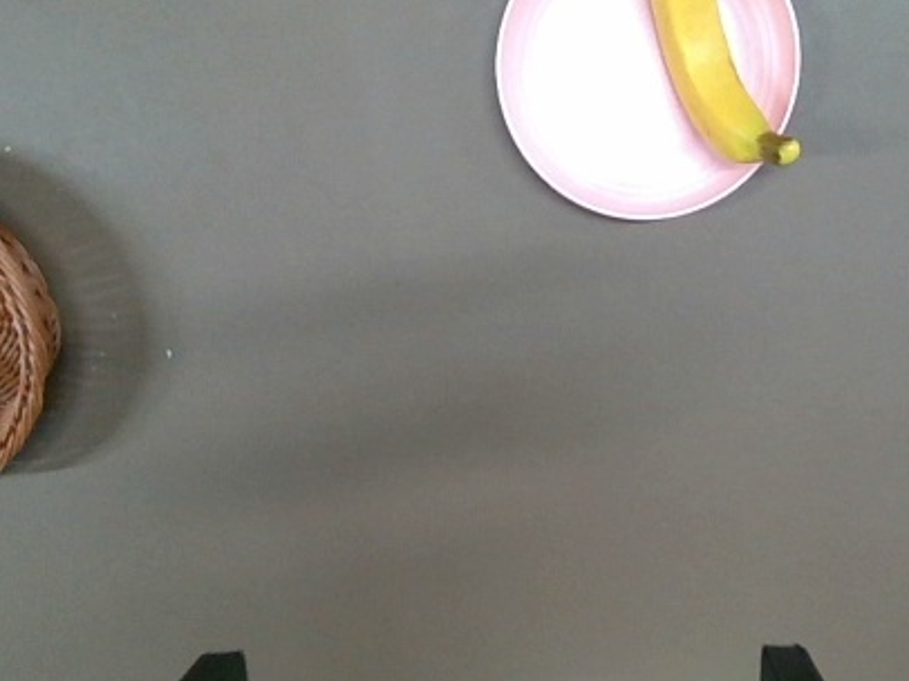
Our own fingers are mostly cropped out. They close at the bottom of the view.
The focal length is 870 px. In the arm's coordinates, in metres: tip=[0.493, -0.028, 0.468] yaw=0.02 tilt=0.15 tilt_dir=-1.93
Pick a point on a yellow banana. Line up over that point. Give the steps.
Yellow banana: pixel (724, 113)
Going straight down, the gripper lands at: (576, 265)
Gap right in the picture ~ 0.094 m
Gap up in the picture ~ 0.103 m
Picture right, in the arm's axes = (cos(yaw), sin(yaw)) = (cos(0.02), sin(0.02)) = (1.000, 0.020)
Picture up, in the arm's axes = (-sin(yaw), cos(yaw)) = (-0.020, 1.000)
Move = gap right * picture right + gap up * picture up = 0.094 * (1.000, 0.020) + 0.103 * (-0.020, 1.000) = (0.092, 0.105) m
Goal = tip + move = (0.493, -0.028) + (0.092, 0.105) = (0.585, 0.077) m
Length of the move = sqrt(0.092**2 + 0.105**2) = 0.140 m
Lined up before the move (within 0.02 m)? 0.140 >= 0.02, so no
